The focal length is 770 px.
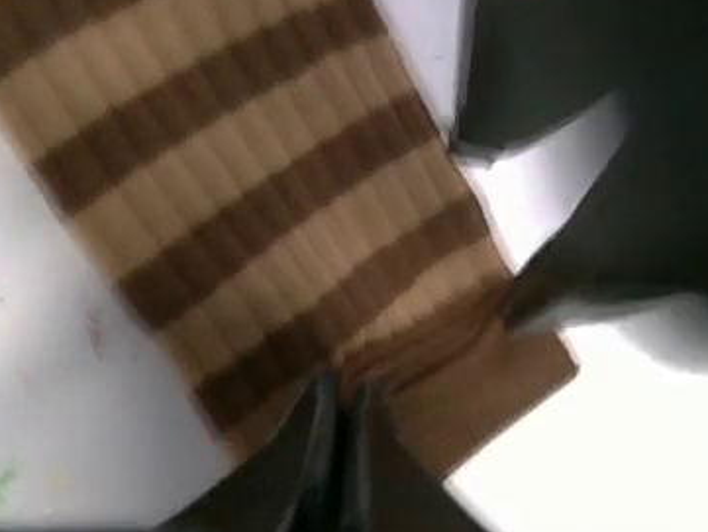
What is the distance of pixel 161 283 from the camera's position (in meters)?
0.145

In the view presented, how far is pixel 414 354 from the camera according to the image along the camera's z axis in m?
0.161

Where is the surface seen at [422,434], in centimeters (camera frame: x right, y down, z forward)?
(1.4, 3.5, 15.7)

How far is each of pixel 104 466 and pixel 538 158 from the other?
122 mm

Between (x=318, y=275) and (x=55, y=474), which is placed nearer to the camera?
(x=55, y=474)

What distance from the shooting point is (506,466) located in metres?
0.187

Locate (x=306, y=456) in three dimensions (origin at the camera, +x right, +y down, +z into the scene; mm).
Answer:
(-6, 24, 98)

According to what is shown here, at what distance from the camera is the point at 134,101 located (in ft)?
0.467

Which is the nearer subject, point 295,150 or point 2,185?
point 2,185

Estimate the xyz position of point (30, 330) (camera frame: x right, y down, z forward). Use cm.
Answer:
(-5.6, 1.1, 13.6)

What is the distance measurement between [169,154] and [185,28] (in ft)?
0.078

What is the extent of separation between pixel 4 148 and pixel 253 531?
0.091 metres

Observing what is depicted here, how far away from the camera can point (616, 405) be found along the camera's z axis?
205mm

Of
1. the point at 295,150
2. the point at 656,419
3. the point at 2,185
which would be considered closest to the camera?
the point at 2,185

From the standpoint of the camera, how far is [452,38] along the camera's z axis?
179mm

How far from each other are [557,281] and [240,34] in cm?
8.5

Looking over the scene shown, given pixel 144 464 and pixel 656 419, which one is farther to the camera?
pixel 656 419

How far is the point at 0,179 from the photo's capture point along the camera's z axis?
0.438 feet

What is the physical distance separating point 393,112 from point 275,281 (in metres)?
0.046

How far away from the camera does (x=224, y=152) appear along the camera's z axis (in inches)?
5.89

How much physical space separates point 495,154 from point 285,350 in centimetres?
5.7

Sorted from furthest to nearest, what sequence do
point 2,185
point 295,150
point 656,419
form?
point 656,419 > point 295,150 > point 2,185

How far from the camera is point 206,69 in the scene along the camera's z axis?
0.148m
